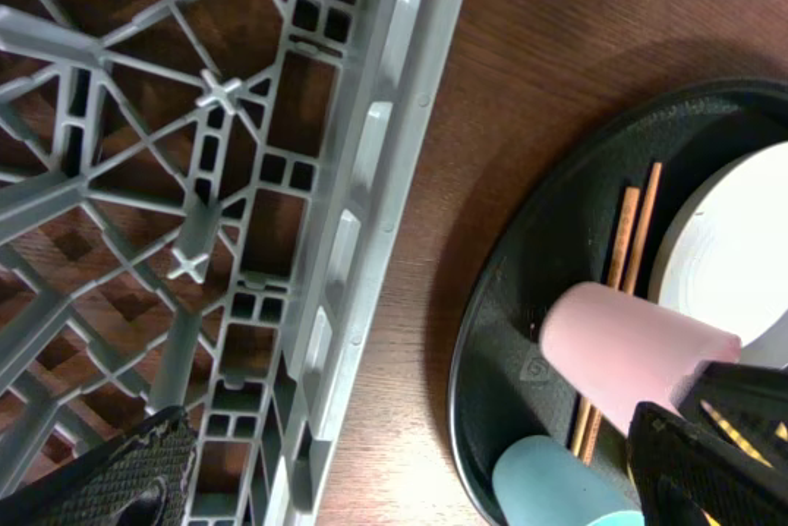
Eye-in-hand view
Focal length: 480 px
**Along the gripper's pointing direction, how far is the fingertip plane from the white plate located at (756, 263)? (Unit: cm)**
The white plate located at (756, 263): 24.6 centimetres.

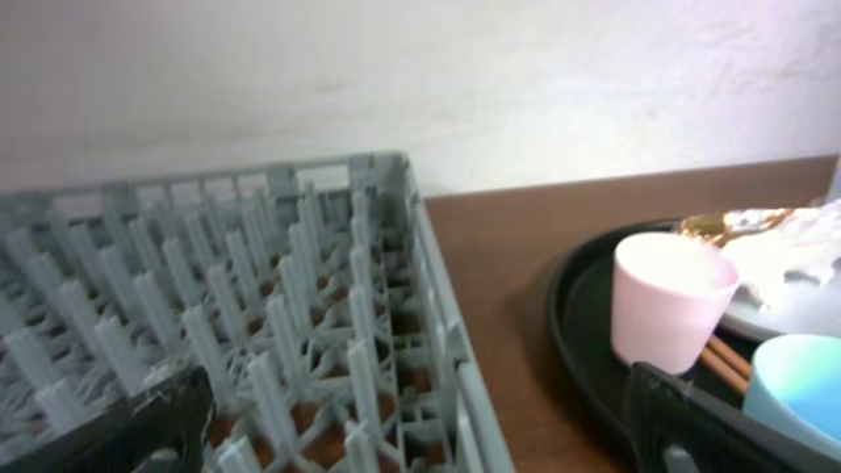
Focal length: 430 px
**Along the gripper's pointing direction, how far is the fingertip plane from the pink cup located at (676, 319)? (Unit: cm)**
The pink cup located at (676, 319): 15.3 centimetres.

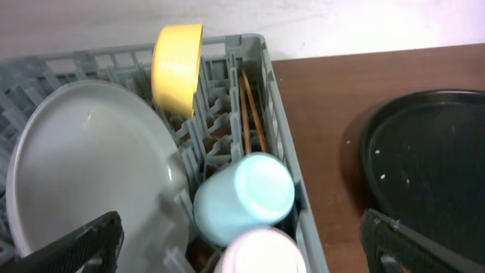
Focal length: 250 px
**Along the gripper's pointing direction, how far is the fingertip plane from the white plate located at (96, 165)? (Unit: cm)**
The white plate located at (96, 165): 10.2 centimetres.

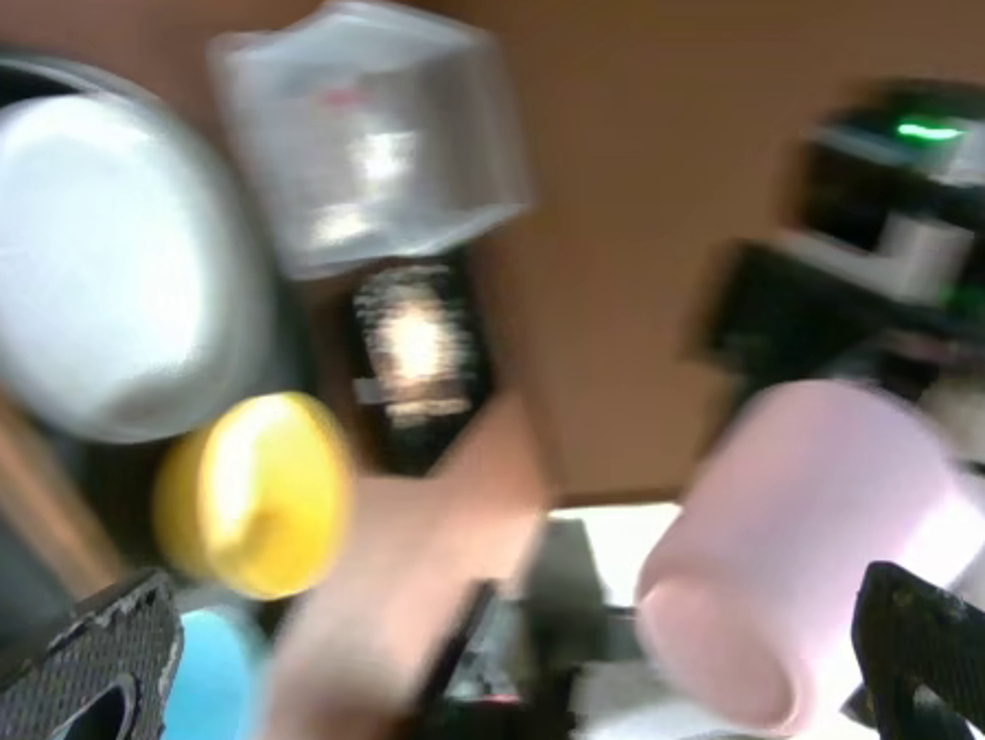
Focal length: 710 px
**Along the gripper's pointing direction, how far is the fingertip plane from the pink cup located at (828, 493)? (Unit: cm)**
The pink cup located at (828, 493): 8.3 centimetres.

